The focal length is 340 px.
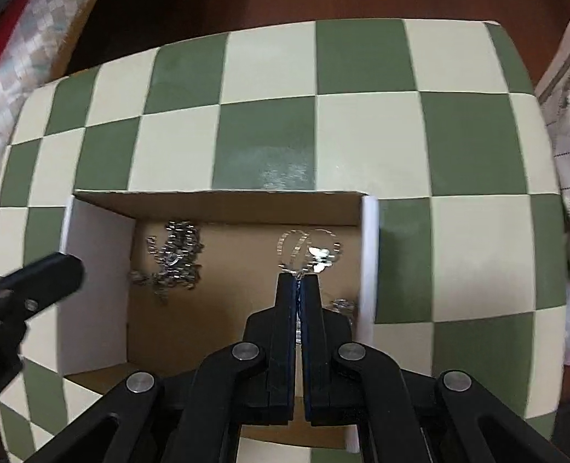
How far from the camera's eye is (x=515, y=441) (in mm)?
46

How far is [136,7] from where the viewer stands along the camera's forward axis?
0.911 m

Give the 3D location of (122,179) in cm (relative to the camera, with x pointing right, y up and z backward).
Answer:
(-13.8, 4.1, -26.0)

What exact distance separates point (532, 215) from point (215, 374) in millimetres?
222

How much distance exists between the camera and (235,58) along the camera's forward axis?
25.4 cm

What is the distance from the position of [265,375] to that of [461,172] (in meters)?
0.190

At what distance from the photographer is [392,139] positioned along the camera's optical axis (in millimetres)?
217

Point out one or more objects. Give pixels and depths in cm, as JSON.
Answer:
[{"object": "box", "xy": [218, 201], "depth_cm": 17.8}, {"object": "silver earrings", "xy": [308, 248], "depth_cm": 21.7}]

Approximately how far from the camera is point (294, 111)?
9.26 inches

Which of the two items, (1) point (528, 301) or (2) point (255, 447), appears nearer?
(1) point (528, 301)

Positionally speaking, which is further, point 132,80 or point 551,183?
point 132,80

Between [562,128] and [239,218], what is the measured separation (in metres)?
0.534

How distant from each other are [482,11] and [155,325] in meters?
1.017

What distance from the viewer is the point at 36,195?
285mm

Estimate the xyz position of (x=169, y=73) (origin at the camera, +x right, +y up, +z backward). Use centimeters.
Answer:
(-10.6, 14.0, -26.7)

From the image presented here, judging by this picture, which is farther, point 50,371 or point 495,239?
point 50,371

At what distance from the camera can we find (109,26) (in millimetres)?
923

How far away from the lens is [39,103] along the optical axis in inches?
12.29
